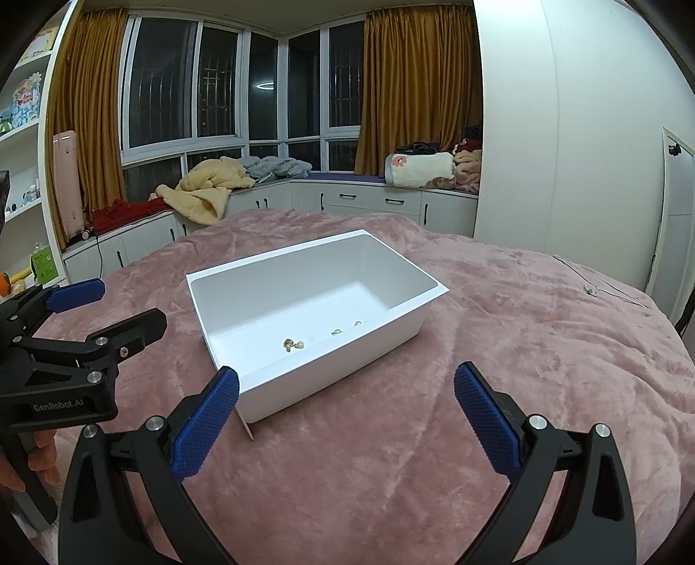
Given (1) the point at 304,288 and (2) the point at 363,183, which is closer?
(1) the point at 304,288

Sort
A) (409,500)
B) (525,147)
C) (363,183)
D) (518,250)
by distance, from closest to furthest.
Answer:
(409,500)
(518,250)
(525,147)
(363,183)

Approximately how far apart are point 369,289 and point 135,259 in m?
1.294

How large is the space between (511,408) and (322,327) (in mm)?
339

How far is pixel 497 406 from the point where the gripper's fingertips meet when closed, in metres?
0.075

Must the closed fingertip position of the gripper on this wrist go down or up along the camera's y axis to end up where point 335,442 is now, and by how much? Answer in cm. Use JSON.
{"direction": "down", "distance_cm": 11.9}

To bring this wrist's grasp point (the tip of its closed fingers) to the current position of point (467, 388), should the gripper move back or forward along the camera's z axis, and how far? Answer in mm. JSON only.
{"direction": "back", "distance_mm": 40}

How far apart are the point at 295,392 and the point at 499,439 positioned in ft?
0.768

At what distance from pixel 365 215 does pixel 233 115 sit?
213.2cm

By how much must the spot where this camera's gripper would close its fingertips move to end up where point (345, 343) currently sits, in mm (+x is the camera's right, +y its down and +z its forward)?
(-3, 14, 116)

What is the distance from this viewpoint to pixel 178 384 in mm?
268

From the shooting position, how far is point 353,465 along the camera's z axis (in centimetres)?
21.9

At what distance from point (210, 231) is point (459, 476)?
3.399ft

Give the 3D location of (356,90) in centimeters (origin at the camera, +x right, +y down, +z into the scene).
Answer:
(8.4, -188.2, 201.6)

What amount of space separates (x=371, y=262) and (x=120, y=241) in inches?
51.00

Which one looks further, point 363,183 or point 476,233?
point 363,183

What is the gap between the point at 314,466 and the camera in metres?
0.215

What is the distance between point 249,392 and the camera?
0.192 meters

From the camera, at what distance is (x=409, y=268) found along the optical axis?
382mm

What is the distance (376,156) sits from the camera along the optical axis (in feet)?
6.793

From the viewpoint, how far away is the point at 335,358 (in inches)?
10.48

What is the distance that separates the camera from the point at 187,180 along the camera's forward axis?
1355 millimetres

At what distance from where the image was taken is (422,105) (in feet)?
5.648

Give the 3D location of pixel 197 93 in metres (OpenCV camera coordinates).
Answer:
(-1.245, -1.624, 1.499)

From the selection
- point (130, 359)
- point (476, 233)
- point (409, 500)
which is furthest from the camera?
point (476, 233)

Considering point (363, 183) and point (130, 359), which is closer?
point (130, 359)

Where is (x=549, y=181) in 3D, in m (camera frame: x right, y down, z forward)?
(0.970, -0.516, 0.929)
